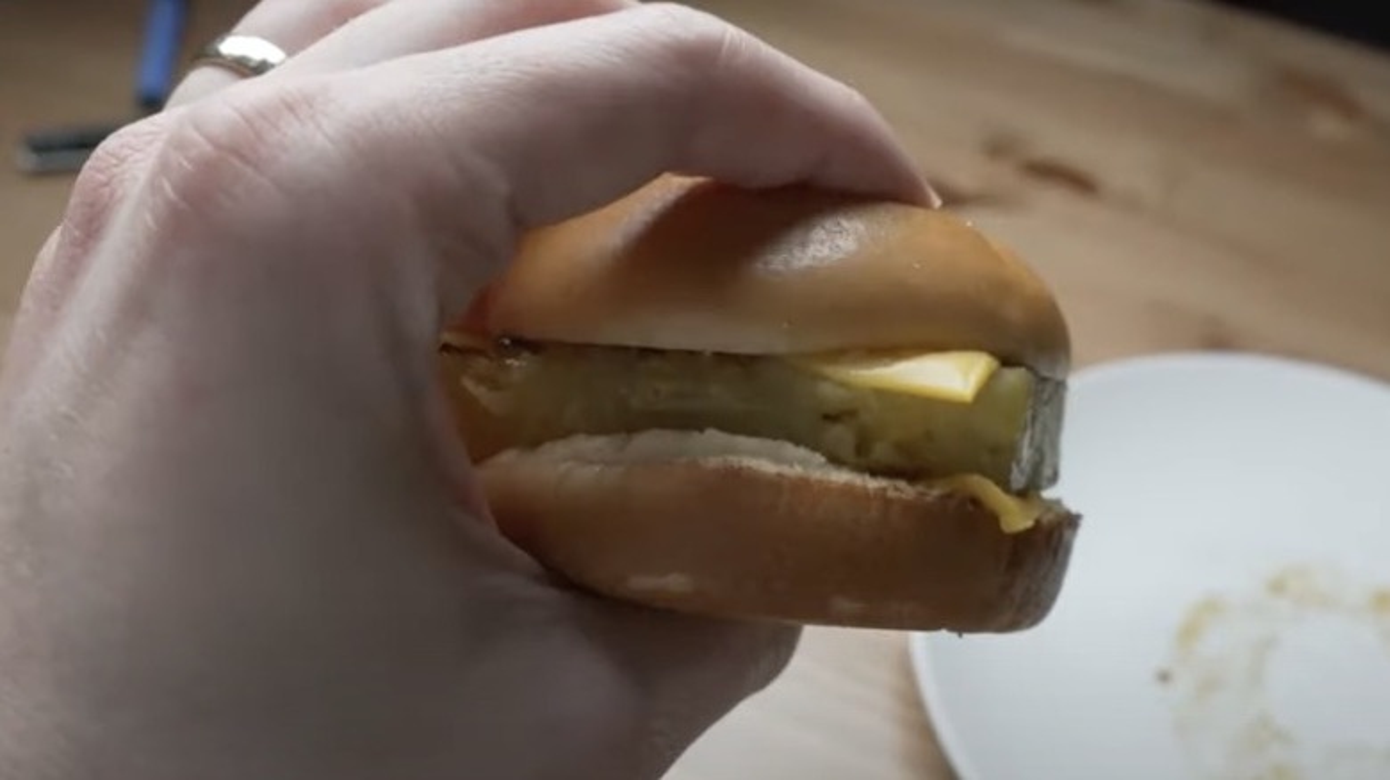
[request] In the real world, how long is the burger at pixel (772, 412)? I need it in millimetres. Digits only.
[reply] 93
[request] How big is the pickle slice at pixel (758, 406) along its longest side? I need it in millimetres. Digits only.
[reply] 92
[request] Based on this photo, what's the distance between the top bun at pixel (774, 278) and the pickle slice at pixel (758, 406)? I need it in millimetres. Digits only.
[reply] 20
